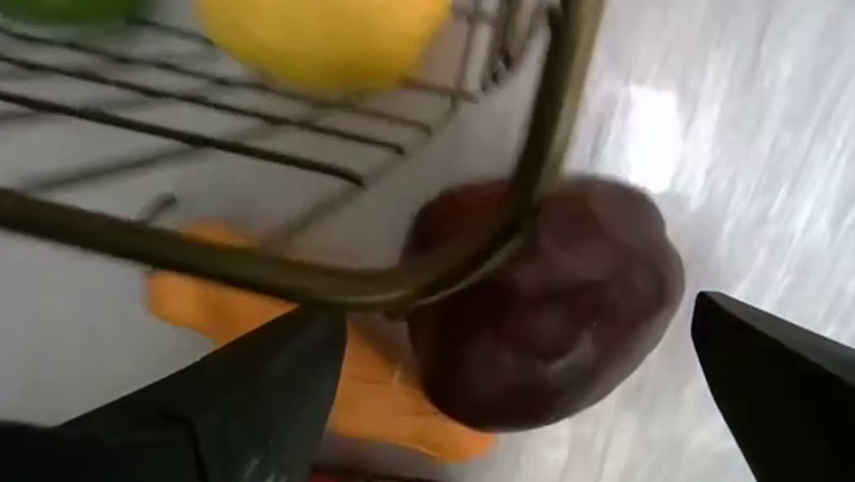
What forward advance puts the fingertips level with the purple round located at x=546, y=299?
[A] 10mm
[B] 21mm
=> A
Give the lateral move that would center the gripper on the purple round located at x=546, y=299.
=> 7mm to the right.
